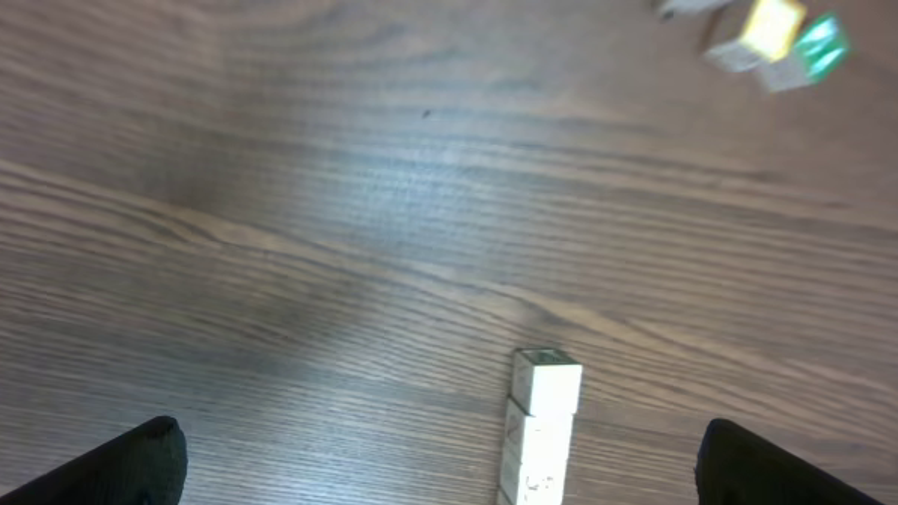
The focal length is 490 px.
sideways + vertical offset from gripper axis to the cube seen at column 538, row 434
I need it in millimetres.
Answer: 61 mm right, 138 mm down
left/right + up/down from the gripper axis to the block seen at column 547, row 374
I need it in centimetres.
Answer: 6.5 cm right, 10.3 cm down
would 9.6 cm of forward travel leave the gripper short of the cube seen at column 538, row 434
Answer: Yes
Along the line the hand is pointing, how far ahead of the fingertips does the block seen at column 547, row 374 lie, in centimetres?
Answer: 15.4 cm
